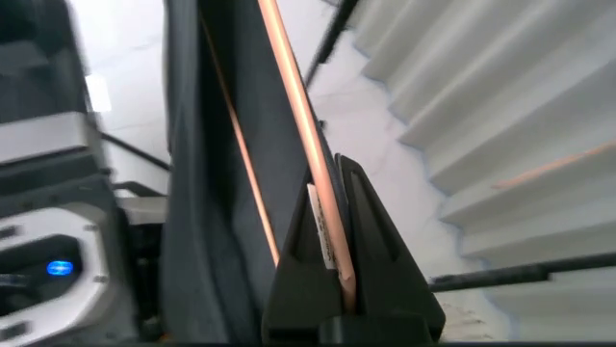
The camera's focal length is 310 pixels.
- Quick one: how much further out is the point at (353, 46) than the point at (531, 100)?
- ~0.67 meters
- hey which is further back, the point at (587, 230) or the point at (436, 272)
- The point at (436, 272)
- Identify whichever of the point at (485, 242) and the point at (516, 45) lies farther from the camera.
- The point at (485, 242)
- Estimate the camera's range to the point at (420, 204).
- ~1.41 meters
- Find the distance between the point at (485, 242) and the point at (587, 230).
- ~0.34 meters
